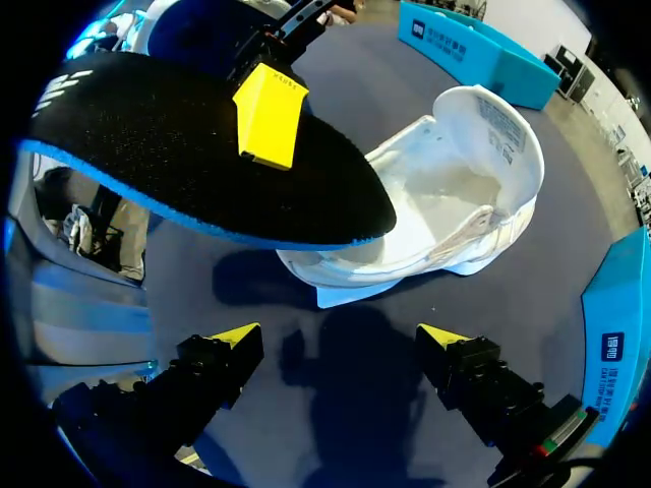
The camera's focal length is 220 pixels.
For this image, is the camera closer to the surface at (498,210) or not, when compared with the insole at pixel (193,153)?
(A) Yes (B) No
(B)
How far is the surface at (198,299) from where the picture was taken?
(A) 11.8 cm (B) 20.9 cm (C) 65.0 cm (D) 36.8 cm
(B)
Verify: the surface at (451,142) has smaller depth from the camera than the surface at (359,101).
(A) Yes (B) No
(A)
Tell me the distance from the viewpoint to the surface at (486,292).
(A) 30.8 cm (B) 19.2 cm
(B)
